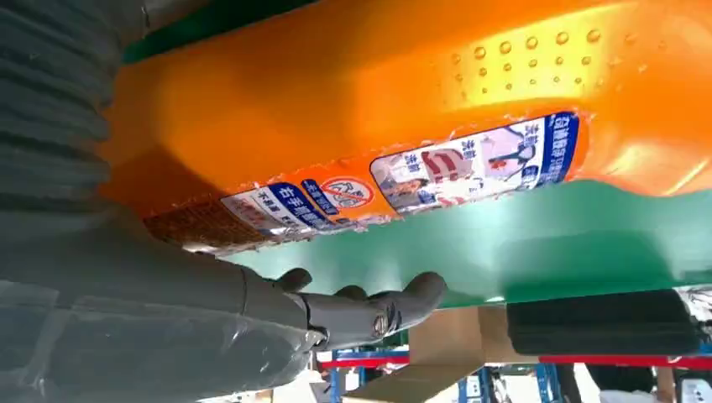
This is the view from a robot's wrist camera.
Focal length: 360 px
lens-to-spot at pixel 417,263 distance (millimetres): 423
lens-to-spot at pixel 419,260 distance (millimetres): 414
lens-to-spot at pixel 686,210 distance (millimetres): 277
